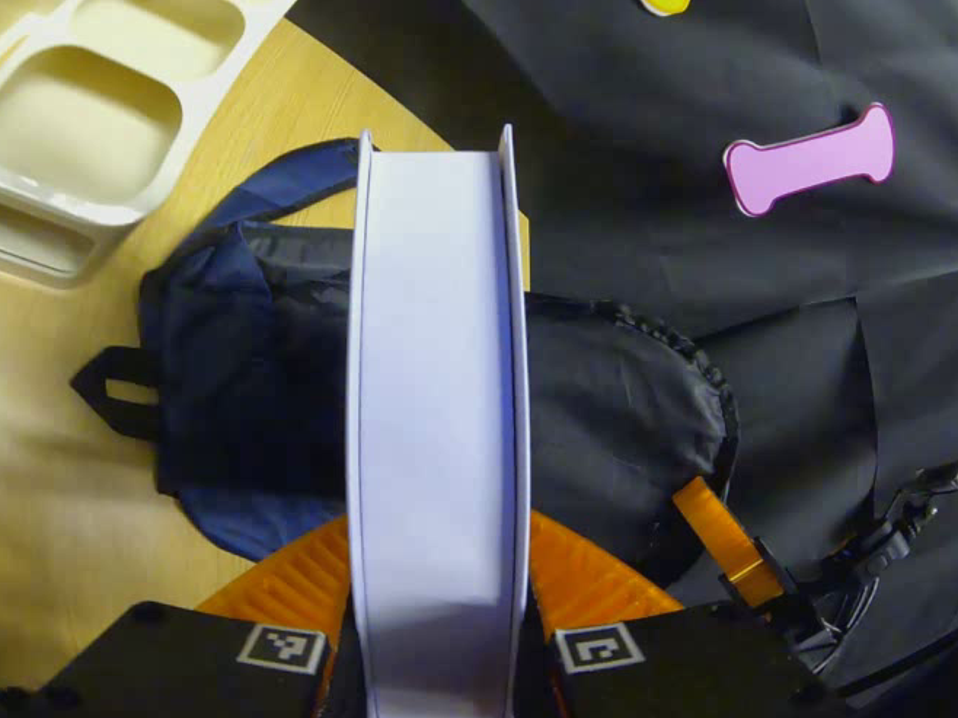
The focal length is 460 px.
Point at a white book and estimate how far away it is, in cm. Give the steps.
Pixel: (433, 430)
Opposite edges: (345, 434), (527, 434)
Size in pixels = 527 - 345 = 182 px
True size: about 3.9 cm
Distance from the camera = focal length * true size / size in pixels = 460 * 3.9 / 182 = 9.9 cm
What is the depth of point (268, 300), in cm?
29.9
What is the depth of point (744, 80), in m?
0.38
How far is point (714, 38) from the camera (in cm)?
34.6
